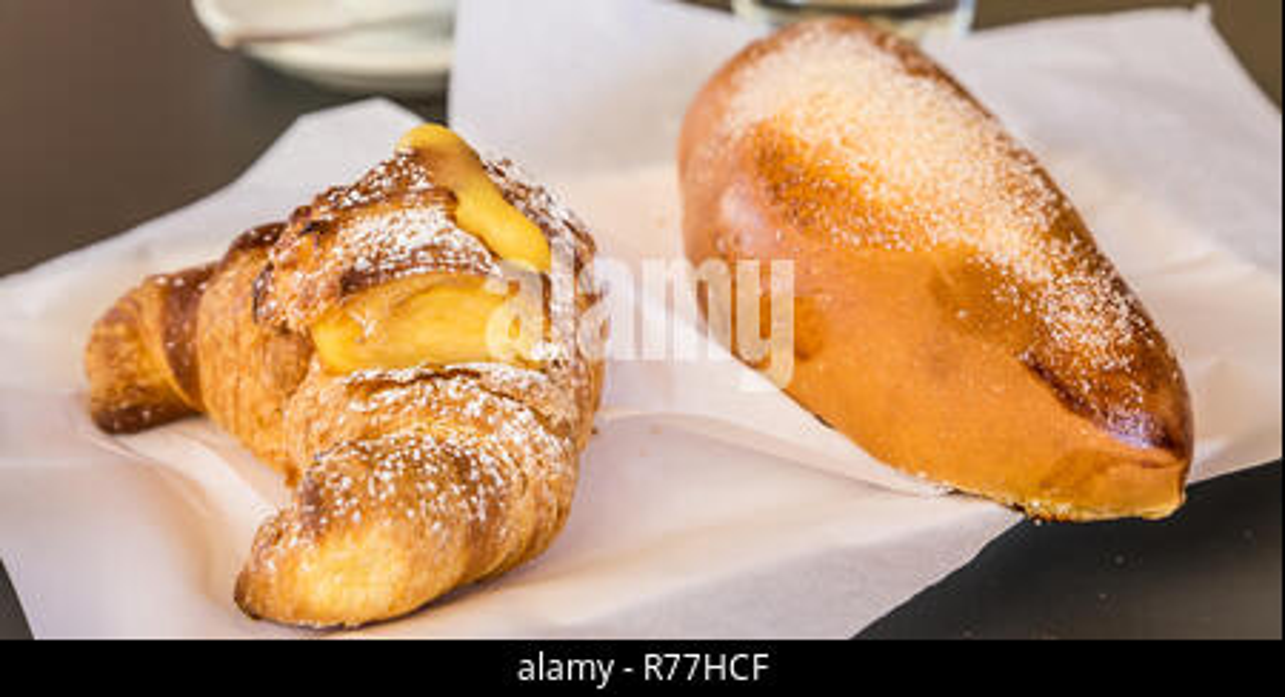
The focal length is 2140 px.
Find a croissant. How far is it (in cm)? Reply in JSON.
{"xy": [384, 378], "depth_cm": 45.1}
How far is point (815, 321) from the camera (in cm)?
50.7
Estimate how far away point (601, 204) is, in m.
0.584
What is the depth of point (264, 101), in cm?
66.8
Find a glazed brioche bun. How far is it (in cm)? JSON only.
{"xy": [932, 278], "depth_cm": 49.4}
